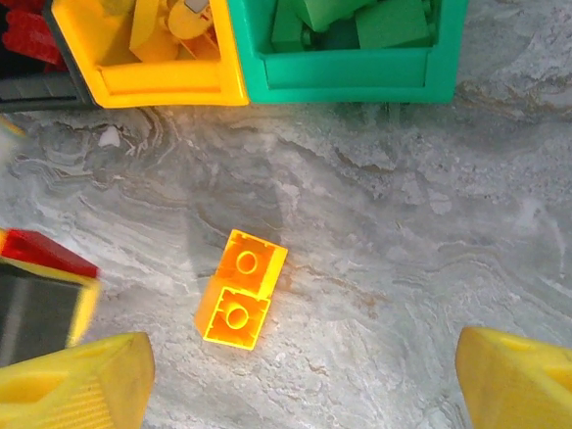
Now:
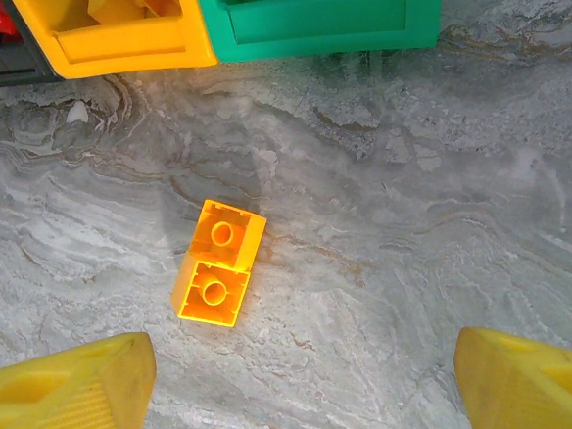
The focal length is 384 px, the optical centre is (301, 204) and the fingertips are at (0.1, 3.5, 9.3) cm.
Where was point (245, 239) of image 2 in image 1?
[268, 269]
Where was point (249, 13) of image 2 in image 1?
[282, 62]
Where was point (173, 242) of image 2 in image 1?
[197, 266]
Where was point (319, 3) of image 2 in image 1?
[347, 58]
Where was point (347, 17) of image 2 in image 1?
[372, 73]
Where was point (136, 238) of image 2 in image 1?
[161, 260]
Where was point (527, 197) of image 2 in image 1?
[530, 243]
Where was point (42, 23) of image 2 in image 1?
[89, 58]
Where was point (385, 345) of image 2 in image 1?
[395, 374]
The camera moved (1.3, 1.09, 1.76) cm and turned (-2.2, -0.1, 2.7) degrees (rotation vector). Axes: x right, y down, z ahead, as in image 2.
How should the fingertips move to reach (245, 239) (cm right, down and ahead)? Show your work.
In image 1: (268, 269)
Lens distortion: small
With the camera's turn undone = (268, 269) rotated by (2.2, 0.1, -2.7) degrees = (272, 255)
Disparity in x = 272 − 245 = 27 px
Pixels from centre = 272 − 301 = -29 px
Depth = (focal length × move right − pixels from centre × move ahead) / disparity = (384 × 1.3 − (-29) × 1.76) / 27 = (499.2 − (-51.04)) / 27 = 550.24 / 27 = 20.4 cm
Right of the camera = (x − centre x) × depth / focal length = (245 − 301) × 20.4 / 384 = -3.0 cm
Down from the camera = (y − centre y) × depth / focal length = (239 − 204) × 20.4 / 384 = 1.9 cm
From the fingertips = (right, down, depth) − fingertips = (-3.0, 1.9, 20.4) − (0.1, 3.5, 9.3) = (-3.1, -1.6, 11.1) cm
Between the fingers? no
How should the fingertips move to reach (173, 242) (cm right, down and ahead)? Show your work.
In image 1: (197, 266)
Lens distortion: small
With the camera's turn undone = (197, 266) rotated by (2.2, 0.1, -2.7) degrees = (201, 256)
Disparity in x = 201 − 173 = 28 px
Pixels from centre = 201 − 301 = -100 px
Depth = (focal length × move right − pixels from centre × move ahead) / disparity = (384 × 1.3 − (-100) × 1.76) / 28 = (499.2 − (-176)) / 28 = 675.2 / 28 = 24.1 cm
Right of the camera = (x − centre x) × depth / focal length = (173 − 301) × 24.1 / 384 = -8.0 cm
Down from the camera = (y − centre y) × depth / focal length = (242 − 204) × 24.1 / 384 = 2.4 cm
From the fingertips = (right, down, depth) − fingertips = (-8.0, 2.4, 24.1) − (0.1, 3.5, 9.3) = (-8.1, -1.1, 14.8) cm
Between the fingers? no
